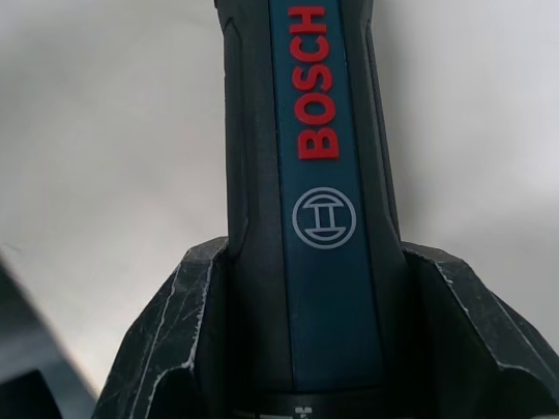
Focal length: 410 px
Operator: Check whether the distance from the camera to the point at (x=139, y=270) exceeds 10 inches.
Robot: No.
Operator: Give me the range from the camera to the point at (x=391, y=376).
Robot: About 2.8 inches.
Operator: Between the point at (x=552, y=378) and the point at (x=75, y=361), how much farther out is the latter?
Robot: About 2.6 inches.
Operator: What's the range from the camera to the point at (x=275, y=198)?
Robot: About 3.0 inches.
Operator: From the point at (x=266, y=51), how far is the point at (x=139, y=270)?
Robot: About 2.9 inches.
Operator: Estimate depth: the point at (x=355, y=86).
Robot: About 3.3 inches.
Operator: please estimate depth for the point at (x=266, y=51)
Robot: About 3.3 inches.
